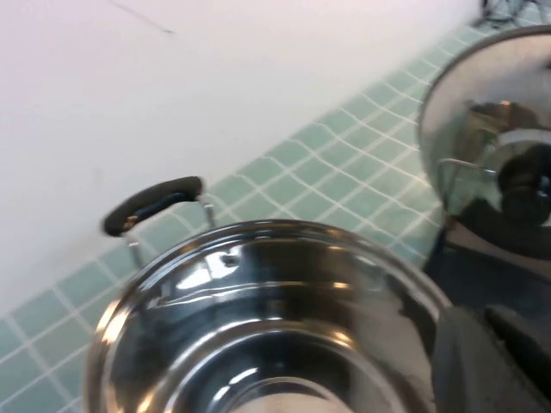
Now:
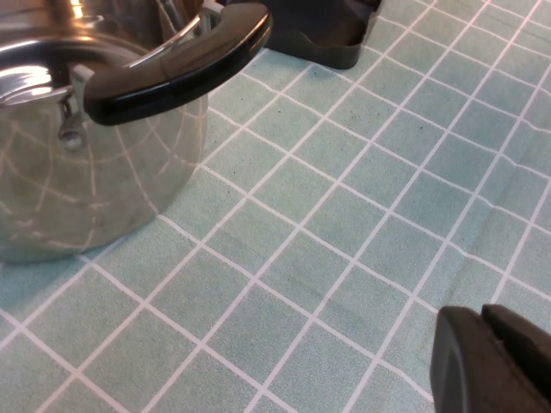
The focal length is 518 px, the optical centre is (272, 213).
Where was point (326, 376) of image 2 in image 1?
out of view
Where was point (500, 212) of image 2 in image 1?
out of view
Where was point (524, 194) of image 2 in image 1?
out of view
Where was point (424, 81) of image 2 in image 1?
out of view
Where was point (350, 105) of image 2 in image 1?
out of view
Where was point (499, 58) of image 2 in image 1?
out of view
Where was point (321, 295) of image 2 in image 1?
out of view
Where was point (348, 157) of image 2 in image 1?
out of view
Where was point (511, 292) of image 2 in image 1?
out of view
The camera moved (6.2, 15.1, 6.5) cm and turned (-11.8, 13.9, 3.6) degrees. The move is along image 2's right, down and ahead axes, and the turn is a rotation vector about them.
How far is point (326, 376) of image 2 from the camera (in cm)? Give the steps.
Match in image 1: out of view, so can't triangulate
Depth by eye ≈ 28.6 cm
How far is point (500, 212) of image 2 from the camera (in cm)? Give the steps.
Match in image 1: out of view, so can't triangulate
Depth by eye ≈ 36.8 cm
